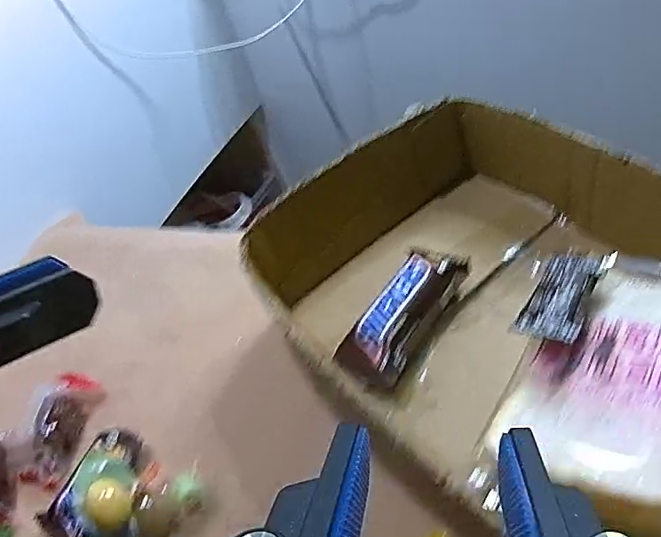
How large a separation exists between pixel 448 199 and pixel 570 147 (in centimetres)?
9.5

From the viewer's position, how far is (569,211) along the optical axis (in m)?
0.29

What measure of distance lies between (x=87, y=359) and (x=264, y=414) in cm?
16.2

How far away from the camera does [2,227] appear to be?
0.49 m

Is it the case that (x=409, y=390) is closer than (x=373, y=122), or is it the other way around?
(x=409, y=390)

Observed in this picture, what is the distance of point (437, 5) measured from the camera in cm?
60.3

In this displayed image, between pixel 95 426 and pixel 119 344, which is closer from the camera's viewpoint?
pixel 95 426

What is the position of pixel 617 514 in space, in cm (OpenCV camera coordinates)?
(10.1, 8.9, 16.3)

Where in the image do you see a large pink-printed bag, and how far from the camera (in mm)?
[639,383], 183 mm

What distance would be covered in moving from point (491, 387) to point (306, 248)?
13.2 cm

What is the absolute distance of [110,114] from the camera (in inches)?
23.70

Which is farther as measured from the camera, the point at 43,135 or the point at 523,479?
the point at 43,135

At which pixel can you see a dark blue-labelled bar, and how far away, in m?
(399, 320), 0.261 m

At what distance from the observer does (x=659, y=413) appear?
17.2cm

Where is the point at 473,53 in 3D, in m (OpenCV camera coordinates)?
(0.169, -0.271, 0.631)

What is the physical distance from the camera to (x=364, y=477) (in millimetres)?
107

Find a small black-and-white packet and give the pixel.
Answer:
(559, 294)

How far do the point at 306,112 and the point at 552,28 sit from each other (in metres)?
0.39

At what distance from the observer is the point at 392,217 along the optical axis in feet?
1.12

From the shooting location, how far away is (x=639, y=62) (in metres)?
0.53
